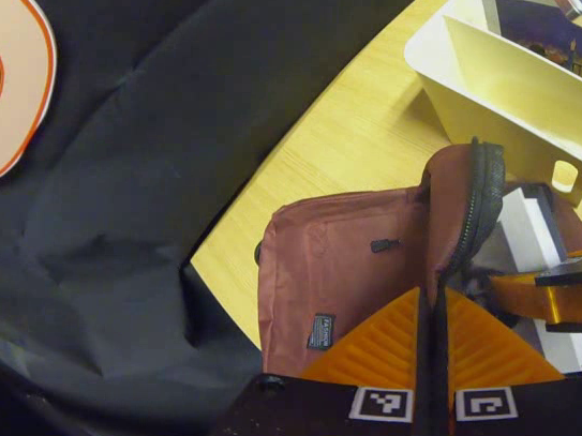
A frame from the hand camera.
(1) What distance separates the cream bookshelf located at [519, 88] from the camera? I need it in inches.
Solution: 12.8 inches, roughly.
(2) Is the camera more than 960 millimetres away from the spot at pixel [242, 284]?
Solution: No
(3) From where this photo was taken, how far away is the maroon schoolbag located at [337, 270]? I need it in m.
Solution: It's roughly 0.364 metres from the lens.
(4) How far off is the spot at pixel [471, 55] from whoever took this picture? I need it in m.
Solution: 0.337 metres, roughly.
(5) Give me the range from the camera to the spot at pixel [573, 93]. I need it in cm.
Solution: Approximately 24.8 centimetres.
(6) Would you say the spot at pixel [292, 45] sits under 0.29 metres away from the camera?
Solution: No
